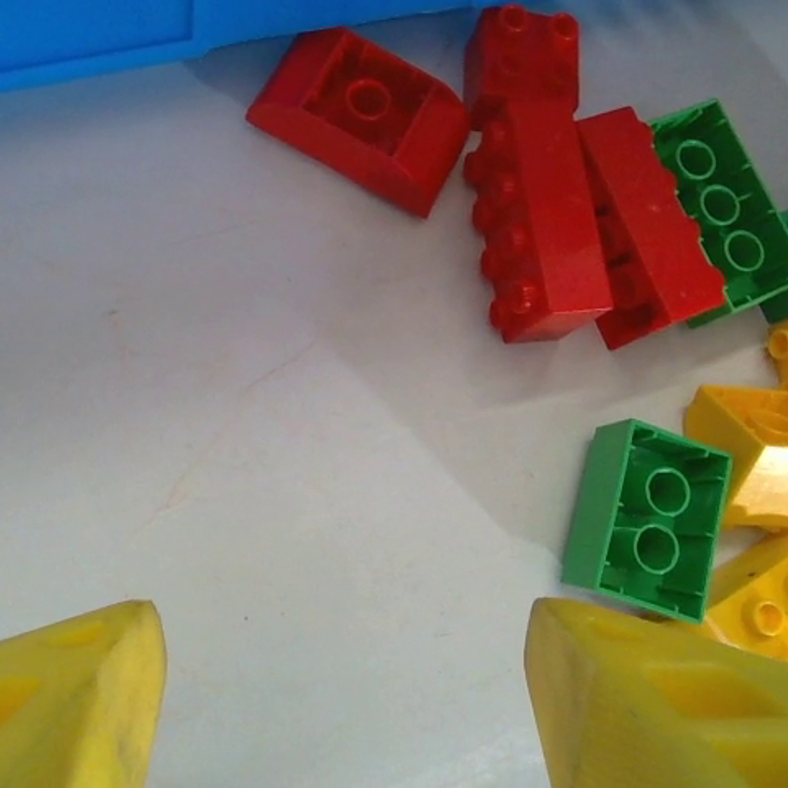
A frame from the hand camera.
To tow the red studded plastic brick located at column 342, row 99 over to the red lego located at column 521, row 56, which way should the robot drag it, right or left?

right

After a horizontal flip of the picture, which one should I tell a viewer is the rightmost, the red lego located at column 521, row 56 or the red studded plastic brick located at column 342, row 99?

the red studded plastic brick

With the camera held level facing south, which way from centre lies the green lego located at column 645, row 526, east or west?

west

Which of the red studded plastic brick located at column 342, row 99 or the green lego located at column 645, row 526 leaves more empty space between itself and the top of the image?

the green lego

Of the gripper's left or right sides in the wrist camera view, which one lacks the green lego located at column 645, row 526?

left

